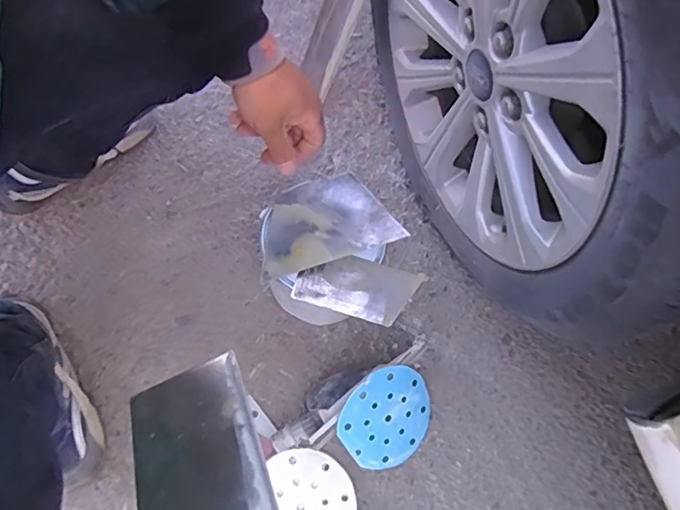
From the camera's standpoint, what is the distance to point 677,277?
410 mm

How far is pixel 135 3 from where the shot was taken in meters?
0.46

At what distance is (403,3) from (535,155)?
0.978 ft

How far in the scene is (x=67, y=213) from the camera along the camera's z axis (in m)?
0.84

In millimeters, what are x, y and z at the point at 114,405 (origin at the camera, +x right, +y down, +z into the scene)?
(-313, 210, 753)

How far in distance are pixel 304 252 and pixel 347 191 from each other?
9.6cm

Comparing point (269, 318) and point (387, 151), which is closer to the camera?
point (269, 318)

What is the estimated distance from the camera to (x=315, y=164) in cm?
89.8

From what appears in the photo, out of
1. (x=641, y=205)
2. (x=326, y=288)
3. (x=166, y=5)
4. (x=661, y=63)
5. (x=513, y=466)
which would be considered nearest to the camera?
(x=661, y=63)

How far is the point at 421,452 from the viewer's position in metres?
0.74

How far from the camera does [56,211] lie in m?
0.84

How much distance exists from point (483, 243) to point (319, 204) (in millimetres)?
216

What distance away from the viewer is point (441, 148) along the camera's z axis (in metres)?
0.74

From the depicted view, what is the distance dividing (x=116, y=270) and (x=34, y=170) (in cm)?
17.7

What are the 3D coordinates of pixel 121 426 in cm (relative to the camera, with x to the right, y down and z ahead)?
(-30.0, 23.6, 74.2)

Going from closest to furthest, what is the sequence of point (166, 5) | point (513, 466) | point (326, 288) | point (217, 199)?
point (166, 5) → point (326, 288) → point (513, 466) → point (217, 199)

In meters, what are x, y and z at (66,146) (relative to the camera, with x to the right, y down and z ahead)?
(-0.356, -0.141, 0.703)

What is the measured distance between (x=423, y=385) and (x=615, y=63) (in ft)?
1.56

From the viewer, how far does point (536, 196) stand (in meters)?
0.57

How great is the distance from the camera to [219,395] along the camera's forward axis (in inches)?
16.05

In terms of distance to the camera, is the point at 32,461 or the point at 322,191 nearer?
the point at 32,461

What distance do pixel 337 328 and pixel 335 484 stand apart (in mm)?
212

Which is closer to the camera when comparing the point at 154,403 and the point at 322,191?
the point at 154,403
